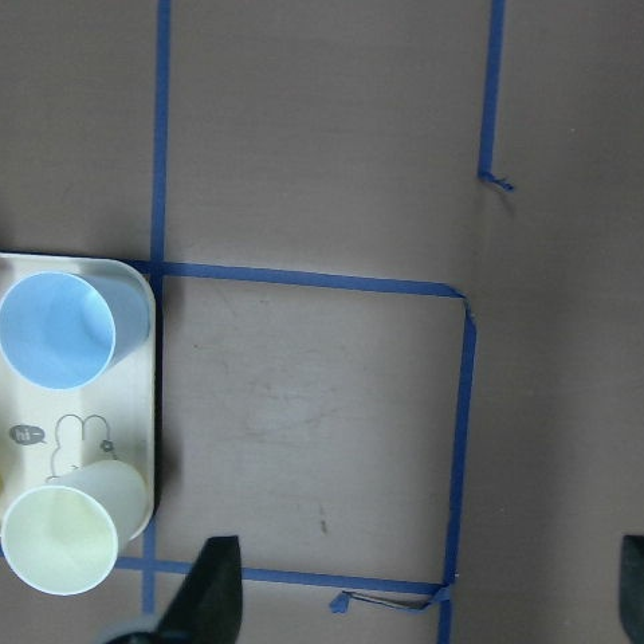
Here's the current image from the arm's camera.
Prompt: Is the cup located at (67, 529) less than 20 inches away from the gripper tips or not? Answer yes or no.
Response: yes

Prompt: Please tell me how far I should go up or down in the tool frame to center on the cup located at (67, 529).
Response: down 5.1 inches

